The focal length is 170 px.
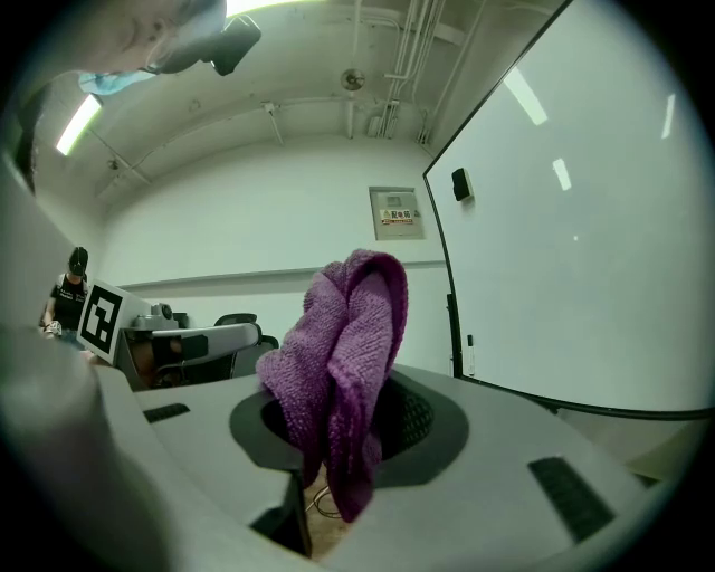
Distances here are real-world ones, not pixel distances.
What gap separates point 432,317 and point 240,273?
164.8 cm

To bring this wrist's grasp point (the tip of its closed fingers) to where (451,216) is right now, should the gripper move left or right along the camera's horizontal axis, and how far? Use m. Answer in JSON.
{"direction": "right", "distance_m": 0.410}

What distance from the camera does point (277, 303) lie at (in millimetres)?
1309

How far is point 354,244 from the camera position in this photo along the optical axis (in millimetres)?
1330

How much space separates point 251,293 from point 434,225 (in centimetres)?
171.4

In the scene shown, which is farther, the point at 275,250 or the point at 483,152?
the point at 275,250

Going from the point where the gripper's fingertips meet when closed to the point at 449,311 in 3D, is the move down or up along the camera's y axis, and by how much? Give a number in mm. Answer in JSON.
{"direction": "down", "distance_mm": 64}

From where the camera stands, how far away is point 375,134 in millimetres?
1519

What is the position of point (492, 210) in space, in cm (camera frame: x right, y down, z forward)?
(44.4, -21.8, 39.8)

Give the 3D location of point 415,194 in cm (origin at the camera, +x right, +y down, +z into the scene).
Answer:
(64.5, -83.2, 143.7)

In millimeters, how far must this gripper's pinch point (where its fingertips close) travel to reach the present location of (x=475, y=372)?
642

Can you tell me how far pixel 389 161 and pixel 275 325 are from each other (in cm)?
191.6

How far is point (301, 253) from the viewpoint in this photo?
130.6 centimetres

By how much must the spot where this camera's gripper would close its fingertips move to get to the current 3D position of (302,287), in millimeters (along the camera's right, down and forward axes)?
(-366, -3, 1234)

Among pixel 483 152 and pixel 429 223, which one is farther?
pixel 429 223

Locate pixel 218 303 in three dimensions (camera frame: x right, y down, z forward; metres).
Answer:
(-1.158, 0.196, 1.277)

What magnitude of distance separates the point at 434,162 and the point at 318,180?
1.126 metres

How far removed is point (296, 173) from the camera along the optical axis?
142.9 cm

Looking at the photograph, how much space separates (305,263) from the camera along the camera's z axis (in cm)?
129.4

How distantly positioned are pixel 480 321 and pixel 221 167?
2586mm

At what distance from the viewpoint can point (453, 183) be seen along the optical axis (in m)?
0.530

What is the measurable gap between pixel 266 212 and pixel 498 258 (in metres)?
1.613

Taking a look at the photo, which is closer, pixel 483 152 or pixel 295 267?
pixel 483 152

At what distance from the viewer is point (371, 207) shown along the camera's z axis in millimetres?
1396

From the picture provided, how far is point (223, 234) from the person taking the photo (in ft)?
4.304
